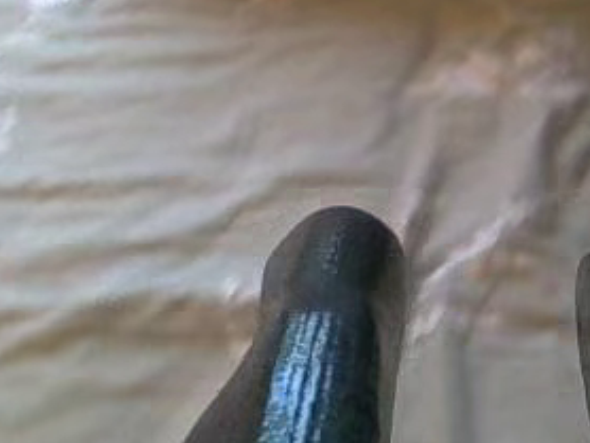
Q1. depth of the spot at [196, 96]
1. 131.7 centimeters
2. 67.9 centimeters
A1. 2

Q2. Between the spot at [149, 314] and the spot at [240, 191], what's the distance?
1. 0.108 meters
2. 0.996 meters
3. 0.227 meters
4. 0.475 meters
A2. 1

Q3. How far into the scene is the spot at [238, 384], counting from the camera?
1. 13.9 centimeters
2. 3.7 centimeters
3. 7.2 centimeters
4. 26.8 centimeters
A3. 3

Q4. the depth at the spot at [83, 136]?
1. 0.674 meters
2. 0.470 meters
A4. 1

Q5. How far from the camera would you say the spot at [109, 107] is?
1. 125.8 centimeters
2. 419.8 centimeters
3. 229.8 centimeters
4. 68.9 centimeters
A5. 4

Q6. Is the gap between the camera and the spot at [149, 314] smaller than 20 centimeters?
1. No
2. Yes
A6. 1

